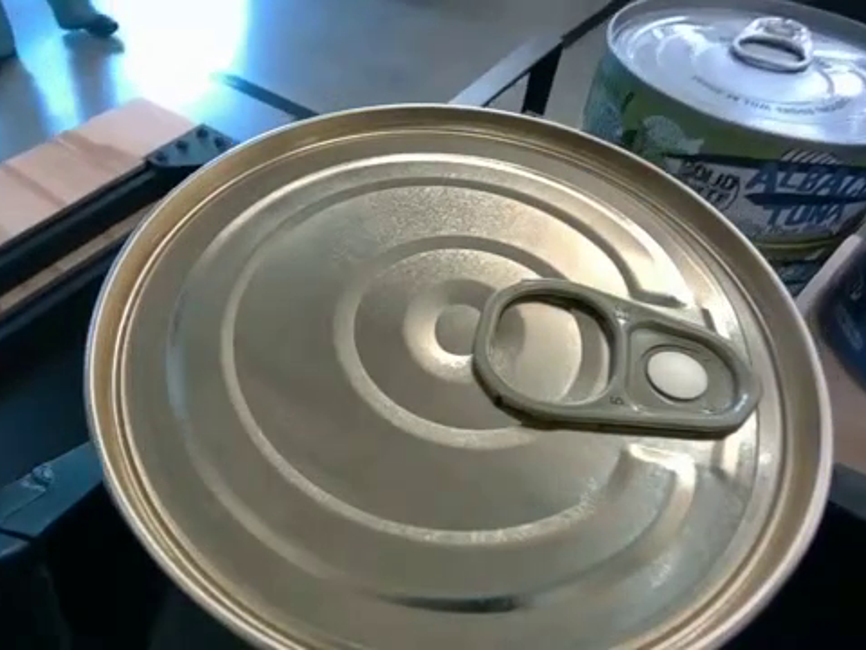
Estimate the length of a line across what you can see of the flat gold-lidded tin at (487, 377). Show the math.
Physical span ≈ 9.3 cm
Opposite edges: (87, 377), (821, 377)
Span in the image = 821 - 87 = 734 px
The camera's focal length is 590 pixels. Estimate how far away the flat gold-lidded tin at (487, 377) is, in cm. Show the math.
Depth = focal length · physical span / span in the image = 590 · 9.3 / 734 = 7.5 cm
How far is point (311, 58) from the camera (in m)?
2.368
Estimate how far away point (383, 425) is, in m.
0.073
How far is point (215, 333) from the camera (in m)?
0.078
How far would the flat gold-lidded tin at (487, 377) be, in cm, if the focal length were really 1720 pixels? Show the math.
Depth = focal length · physical span / span in the image = 1720 · 9.3 / 734 = 21.8 cm
